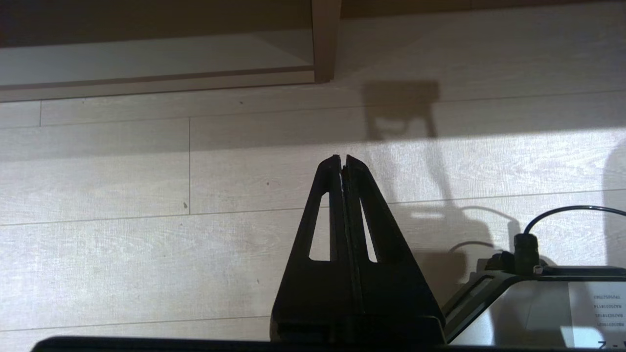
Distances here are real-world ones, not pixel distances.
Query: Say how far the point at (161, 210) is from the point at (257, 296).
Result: 25.0 cm
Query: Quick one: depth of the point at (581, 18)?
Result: 64.5 cm
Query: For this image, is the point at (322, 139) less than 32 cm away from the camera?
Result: no
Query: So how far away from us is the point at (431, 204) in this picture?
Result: 61.0 cm
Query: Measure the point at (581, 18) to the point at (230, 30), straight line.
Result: 69.8 cm
